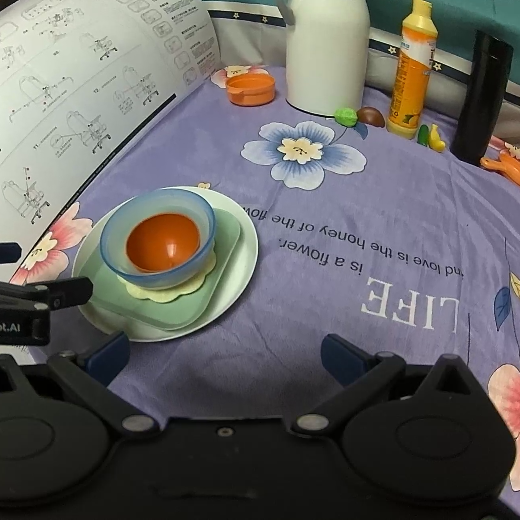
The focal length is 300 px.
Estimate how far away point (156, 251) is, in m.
0.27
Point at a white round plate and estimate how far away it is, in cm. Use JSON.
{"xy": [238, 271], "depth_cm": 25.9}
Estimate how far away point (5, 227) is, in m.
0.35
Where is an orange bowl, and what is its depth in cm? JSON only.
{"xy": [247, 94], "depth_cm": 45.3}
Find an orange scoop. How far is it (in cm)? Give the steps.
Pixel: (163, 241)
Endpoints: (126, 254), (198, 230)
Span in the image = sqrt((198 - 126)^2 + (254 - 230)^2) = 76 px
Physical span ≈ 6.6 cm
Distance = focal length * physical span / span in the image = 300 * 6.6 / 76 = 26.1 cm
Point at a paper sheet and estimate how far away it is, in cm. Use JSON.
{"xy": [47, 93], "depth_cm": 35.1}
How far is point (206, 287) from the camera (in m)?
0.26
